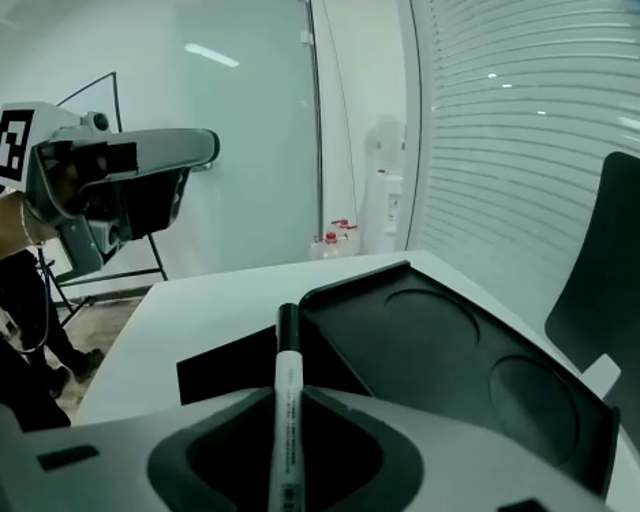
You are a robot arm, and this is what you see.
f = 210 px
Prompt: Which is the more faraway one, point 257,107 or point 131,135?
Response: Point 257,107

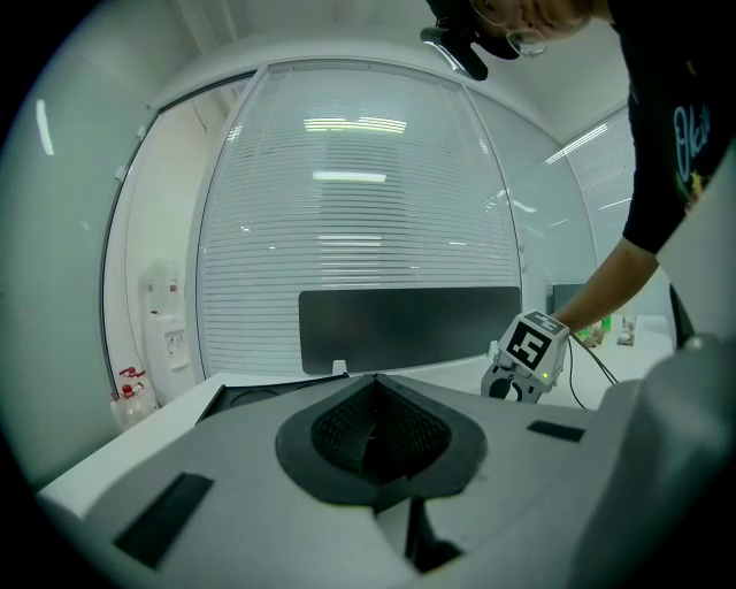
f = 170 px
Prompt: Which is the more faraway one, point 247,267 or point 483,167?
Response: Point 483,167

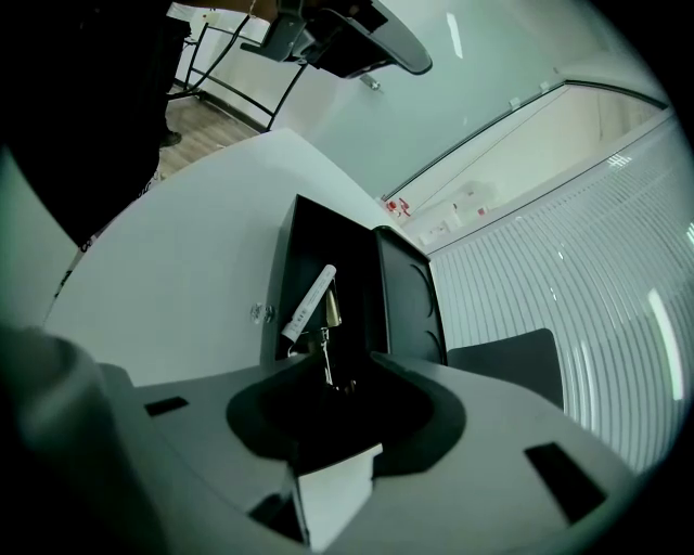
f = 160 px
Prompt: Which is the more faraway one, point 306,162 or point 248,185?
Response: Point 306,162

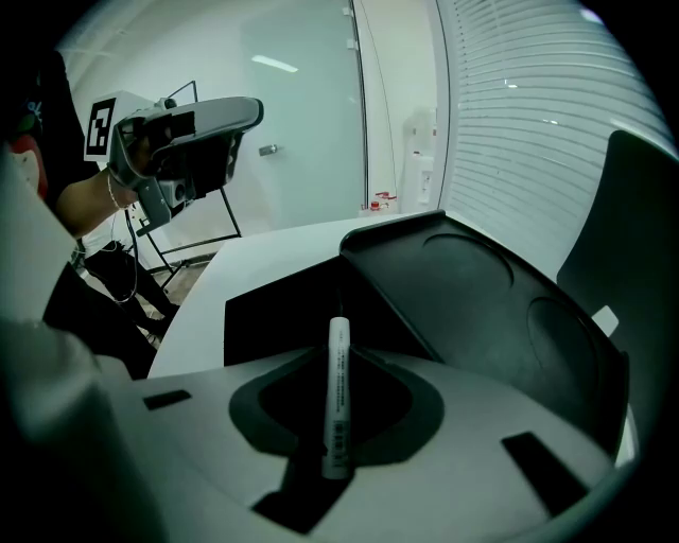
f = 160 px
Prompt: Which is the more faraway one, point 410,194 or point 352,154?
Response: Point 410,194

